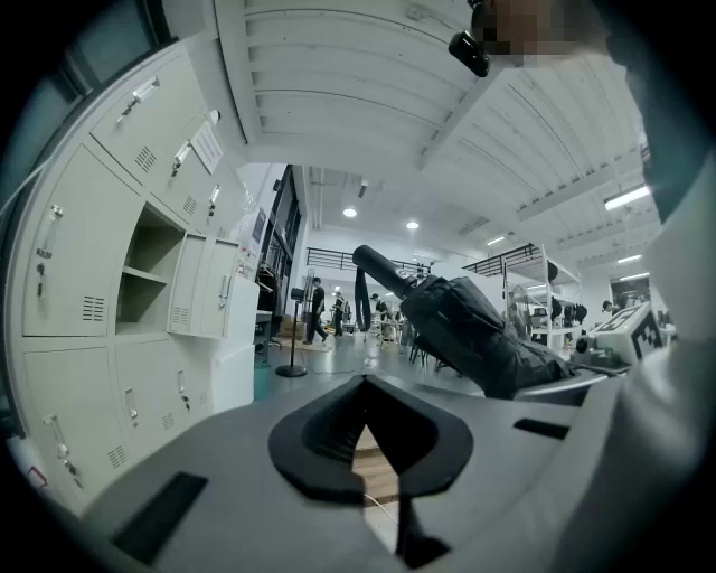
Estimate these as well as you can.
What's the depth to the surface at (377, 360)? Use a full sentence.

The surface at (377, 360) lies at roughly 2.97 meters from the camera.

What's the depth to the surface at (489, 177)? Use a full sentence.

The surface at (489, 177) lies at roughly 1.50 meters from the camera.

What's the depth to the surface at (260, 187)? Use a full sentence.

The surface at (260, 187) lies at roughly 1.89 meters from the camera.

